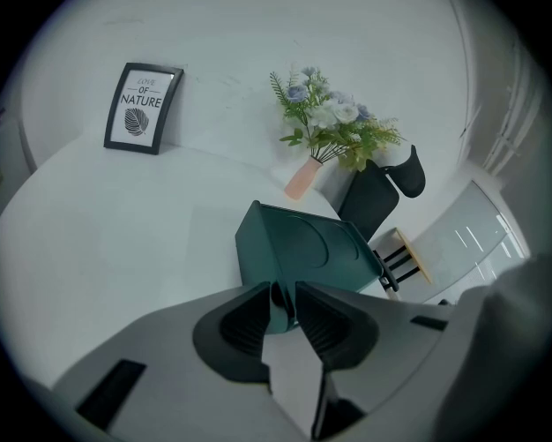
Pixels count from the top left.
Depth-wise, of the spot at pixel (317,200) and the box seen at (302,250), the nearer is the box seen at (302,250).
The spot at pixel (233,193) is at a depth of eleven inches.
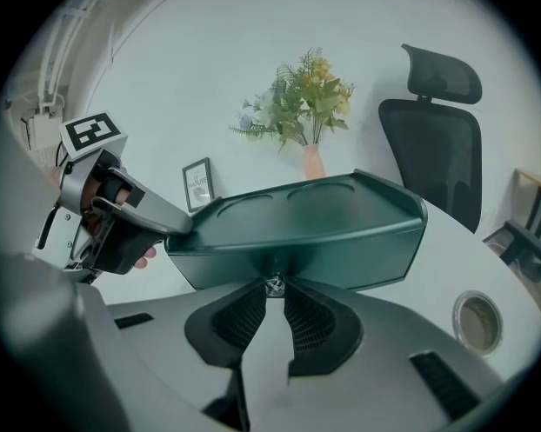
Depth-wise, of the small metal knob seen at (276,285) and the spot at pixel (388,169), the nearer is the small metal knob seen at (276,285).
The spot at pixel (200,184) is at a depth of twenty inches.
